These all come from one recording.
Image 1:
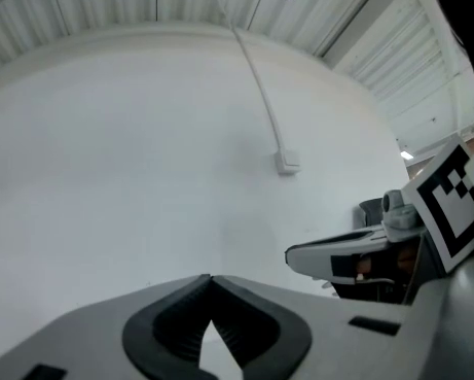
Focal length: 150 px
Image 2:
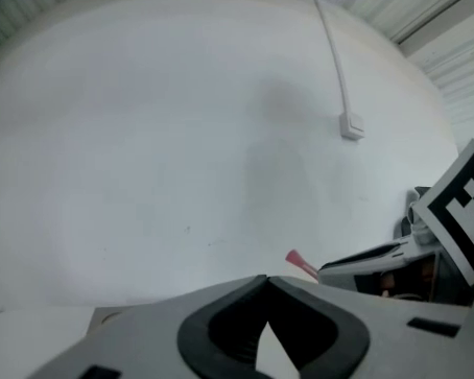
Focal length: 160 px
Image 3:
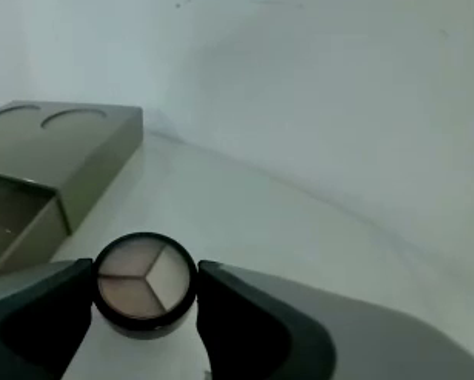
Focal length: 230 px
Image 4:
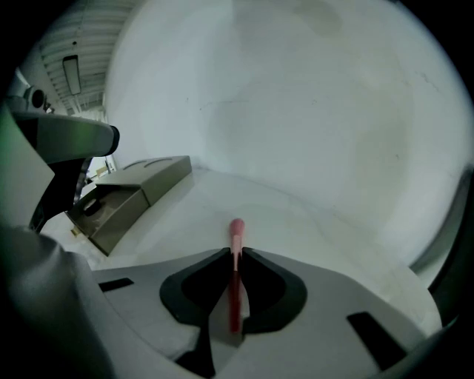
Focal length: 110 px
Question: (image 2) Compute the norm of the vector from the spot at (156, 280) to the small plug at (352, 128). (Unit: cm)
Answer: Somewhere around 79.1 centimetres.

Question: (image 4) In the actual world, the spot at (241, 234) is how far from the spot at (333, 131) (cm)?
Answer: roughly 23.5 centimetres

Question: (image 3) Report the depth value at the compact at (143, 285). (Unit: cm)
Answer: Around 9.0 centimetres.

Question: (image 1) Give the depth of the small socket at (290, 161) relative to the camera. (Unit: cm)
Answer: I'd say 61.1 centimetres.

